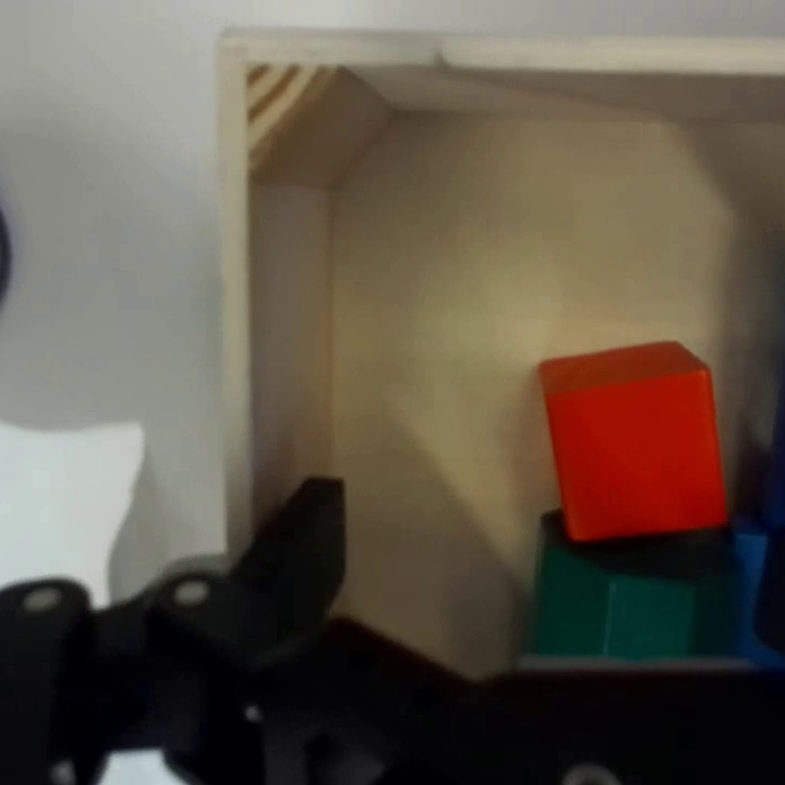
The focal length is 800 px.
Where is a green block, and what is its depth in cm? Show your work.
Pixel: (636, 595)
Opposite edges: (535, 582), (737, 605)
Size in the image = sqrt((737 - 535)^2 + (605 - 582)^2) = 203 px
Actual size ≈ 4.0 cm
Depth = focal length * actual size / size in the image = 800 * 4.0 / 203 = 15.8 cm
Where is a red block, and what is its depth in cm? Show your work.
Pixel: (630, 399)
Opposite edges: (622, 348), (646, 534)
Size in the image = sqrt((646 - 622)^2 + (534 - 348)^2) = 188 px
Actual size ≈ 3.9 cm
Depth = focal length * actual size / size in the image = 800 * 3.9 / 188 = 16.6 cm
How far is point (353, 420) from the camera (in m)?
0.189
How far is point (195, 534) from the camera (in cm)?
20.5
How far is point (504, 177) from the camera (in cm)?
17.4
